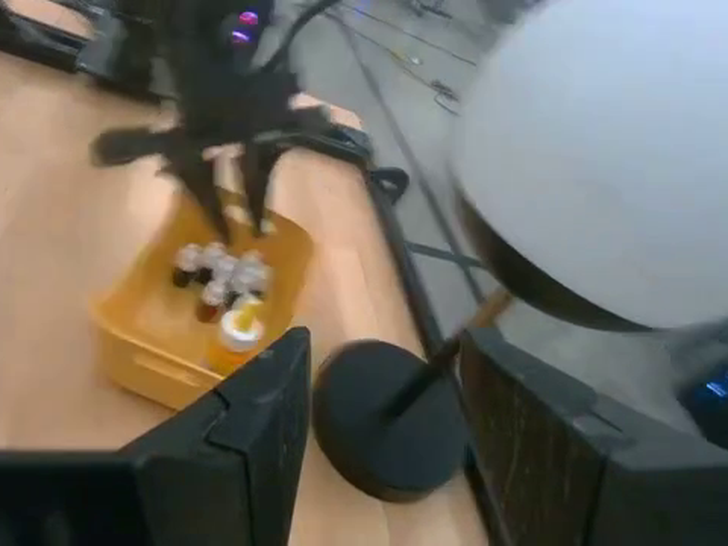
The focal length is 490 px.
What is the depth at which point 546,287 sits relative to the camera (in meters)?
0.26

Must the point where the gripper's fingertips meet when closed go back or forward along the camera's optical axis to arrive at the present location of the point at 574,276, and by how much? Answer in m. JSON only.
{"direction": "forward", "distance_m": 0.141}

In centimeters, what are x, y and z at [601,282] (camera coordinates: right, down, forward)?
(11.5, 0.5, 24.8)

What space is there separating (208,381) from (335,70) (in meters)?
3.67

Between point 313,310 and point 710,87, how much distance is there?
1.261 feet

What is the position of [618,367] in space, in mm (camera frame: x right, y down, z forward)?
(1252, 469, 2513)

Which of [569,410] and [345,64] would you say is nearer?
[569,410]

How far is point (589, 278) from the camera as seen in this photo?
0.25 metres

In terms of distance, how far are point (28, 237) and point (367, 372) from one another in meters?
0.33

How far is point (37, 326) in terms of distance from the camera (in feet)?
1.19

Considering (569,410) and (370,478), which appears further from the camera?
(370,478)

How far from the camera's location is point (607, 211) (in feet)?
0.79

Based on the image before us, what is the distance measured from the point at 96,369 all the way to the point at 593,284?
0.35 meters

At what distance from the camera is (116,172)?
523 millimetres

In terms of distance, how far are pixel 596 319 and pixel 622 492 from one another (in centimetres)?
23.1

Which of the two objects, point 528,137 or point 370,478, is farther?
point 370,478

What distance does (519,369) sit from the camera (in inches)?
3.24

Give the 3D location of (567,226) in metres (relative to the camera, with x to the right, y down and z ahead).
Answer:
(0.099, -0.023, 0.248)

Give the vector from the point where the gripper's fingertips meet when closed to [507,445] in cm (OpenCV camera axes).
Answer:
(2.1, 1.0, -2.6)

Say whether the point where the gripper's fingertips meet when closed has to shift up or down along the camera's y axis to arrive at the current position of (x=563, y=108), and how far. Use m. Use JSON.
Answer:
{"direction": "up", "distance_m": 0.101}

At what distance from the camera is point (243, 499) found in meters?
0.06

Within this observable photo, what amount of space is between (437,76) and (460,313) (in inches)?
111.50

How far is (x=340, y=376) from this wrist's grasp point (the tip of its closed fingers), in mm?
347

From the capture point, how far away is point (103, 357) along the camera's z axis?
33.3 centimetres

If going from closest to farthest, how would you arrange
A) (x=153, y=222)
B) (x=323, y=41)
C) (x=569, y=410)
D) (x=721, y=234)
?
(x=569, y=410) < (x=721, y=234) < (x=153, y=222) < (x=323, y=41)

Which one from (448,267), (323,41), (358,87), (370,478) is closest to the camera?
(370,478)

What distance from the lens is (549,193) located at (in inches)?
9.86
